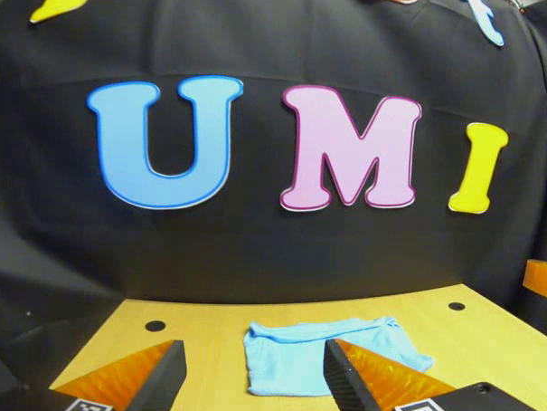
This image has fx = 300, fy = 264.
The distance from the camera to the light blue shirt located at <294, 355> is 0.534 m.
Of point <334, 44> and point <457, 402>, the one with the larger depth is point <334, 44>.
Point <283, 287> appears at a camera distance of 0.760 m.
The distance from the camera to point <216, 272> is 0.710 m.
As the crow flies, point <216, 272> to the light blue shirt located at <294, 355> is 0.303 m.
